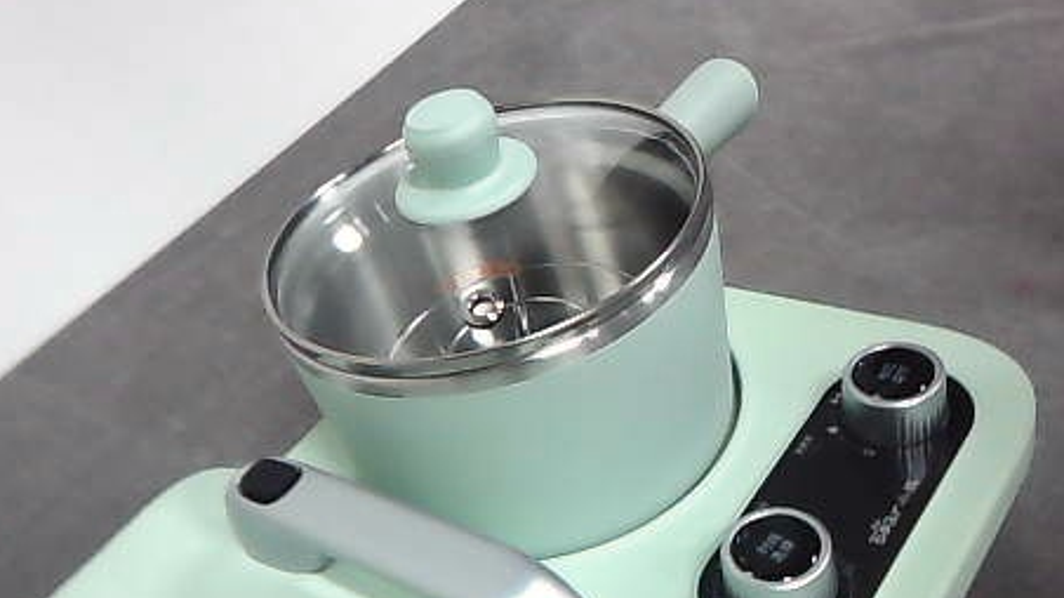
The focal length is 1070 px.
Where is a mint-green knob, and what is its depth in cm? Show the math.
Location: (464, 170)
Edges: (466, 90), (466, 220)
Apparent size = 220 - 90 = 130 px
Real size ≈ 4.2 cm
Depth = focal length * real size / apparent size = 1070 * 4.2 / 130 = 34.6 cm
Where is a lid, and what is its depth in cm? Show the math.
Location: (502, 241)
Edges: (271, 257), (709, 212)
Apparent size = sqrt((709 - 271)^2 + (257 - 212)^2) = 440 px
Real size ≈ 15.5 cm
Depth = focal length * real size / apparent size = 1070 * 15.5 / 440 = 37.7 cm
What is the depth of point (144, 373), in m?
0.635
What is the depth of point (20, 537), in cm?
55.3
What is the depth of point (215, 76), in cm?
74.4
